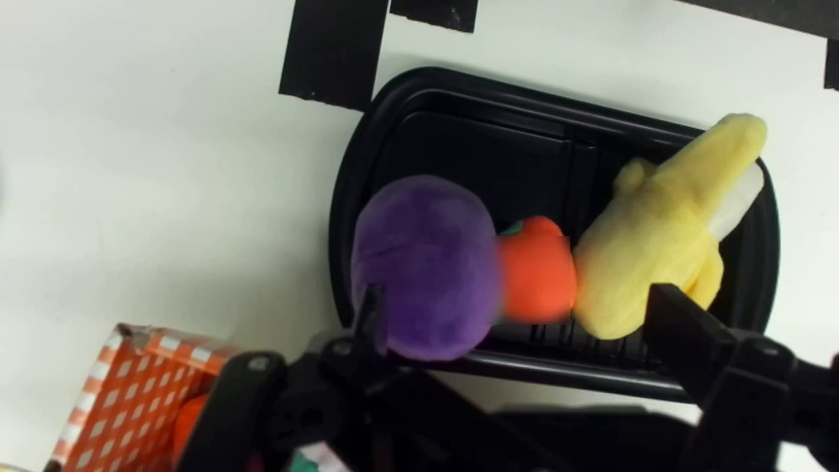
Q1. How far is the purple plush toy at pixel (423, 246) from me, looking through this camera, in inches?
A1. 7.6

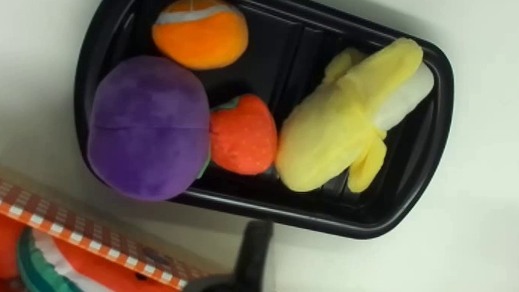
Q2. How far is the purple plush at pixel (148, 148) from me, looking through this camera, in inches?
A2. 12.1

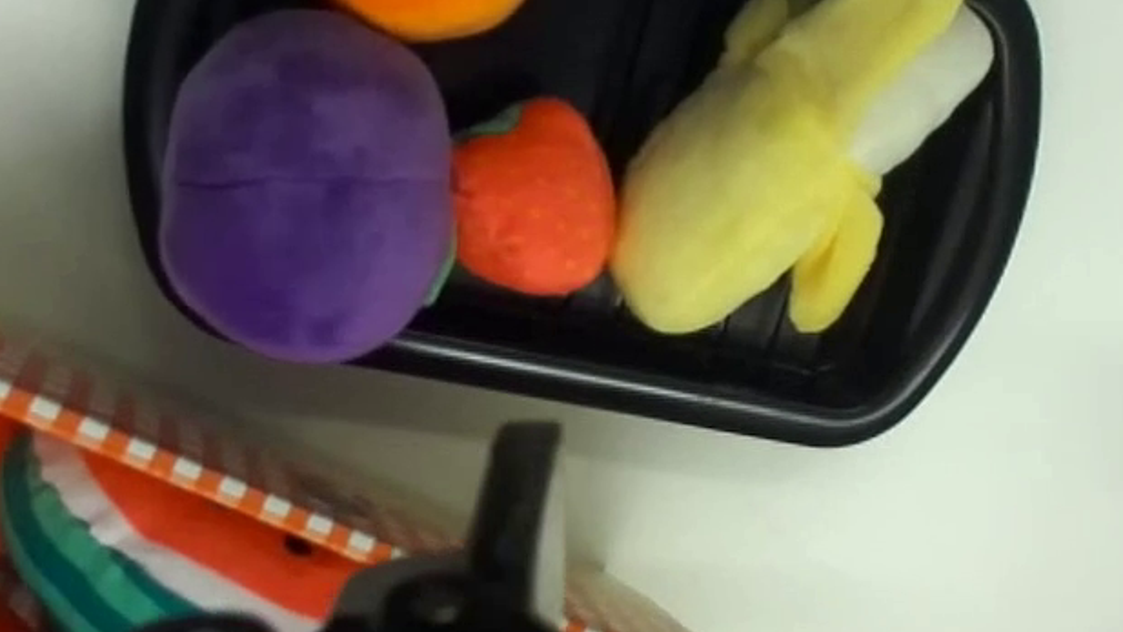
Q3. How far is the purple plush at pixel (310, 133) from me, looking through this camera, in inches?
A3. 11.9

